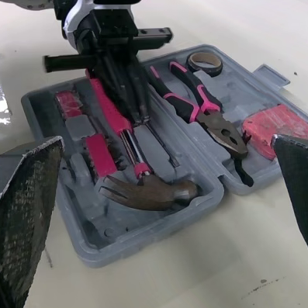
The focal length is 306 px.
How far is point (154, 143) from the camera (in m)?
0.277
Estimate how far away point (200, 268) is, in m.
0.205
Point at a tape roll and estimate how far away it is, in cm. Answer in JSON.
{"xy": [205, 61], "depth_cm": 36.7}
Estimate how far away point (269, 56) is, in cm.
41.0
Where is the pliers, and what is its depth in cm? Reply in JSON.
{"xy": [202, 108], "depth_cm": 30.1}
